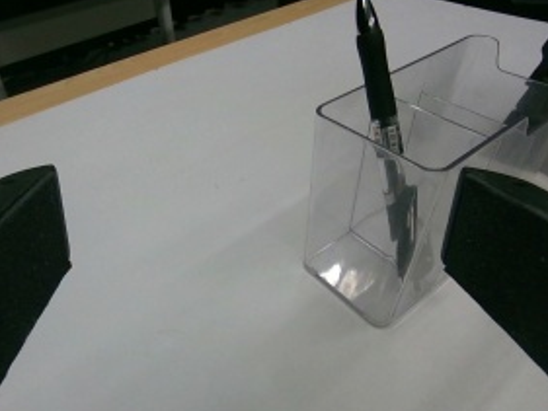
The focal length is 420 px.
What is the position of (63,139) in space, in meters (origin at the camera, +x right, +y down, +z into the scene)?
(-0.185, -0.058, 0.352)

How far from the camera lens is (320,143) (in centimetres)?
19.1

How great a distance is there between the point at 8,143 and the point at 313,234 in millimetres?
287

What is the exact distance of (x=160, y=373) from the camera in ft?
0.658

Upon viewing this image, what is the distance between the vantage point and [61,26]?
156.1cm

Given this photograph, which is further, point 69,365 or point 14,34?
point 14,34

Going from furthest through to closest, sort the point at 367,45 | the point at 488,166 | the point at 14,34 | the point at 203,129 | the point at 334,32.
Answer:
the point at 14,34
the point at 334,32
the point at 203,129
the point at 488,166
the point at 367,45

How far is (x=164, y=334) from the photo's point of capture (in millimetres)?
216

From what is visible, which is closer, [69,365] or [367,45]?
[367,45]

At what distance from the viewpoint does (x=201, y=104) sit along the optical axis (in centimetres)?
39.6

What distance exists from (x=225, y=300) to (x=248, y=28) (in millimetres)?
463

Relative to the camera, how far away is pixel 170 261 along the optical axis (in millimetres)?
252

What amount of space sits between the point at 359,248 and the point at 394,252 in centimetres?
2.0

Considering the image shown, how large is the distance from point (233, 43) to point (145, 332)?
0.390 meters

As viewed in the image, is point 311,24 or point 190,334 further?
point 311,24

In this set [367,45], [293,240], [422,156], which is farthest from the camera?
[293,240]

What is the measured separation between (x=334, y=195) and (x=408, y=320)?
8.1 centimetres

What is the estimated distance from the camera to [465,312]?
0.762 feet

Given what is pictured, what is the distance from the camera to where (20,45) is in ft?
4.913

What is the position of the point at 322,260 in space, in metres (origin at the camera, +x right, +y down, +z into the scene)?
(0.026, 0.029, 0.234)

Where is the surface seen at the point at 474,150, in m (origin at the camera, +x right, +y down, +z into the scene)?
(0.074, -0.020, 0.166)

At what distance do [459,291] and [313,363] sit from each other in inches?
3.66

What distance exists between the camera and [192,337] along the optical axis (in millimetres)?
215
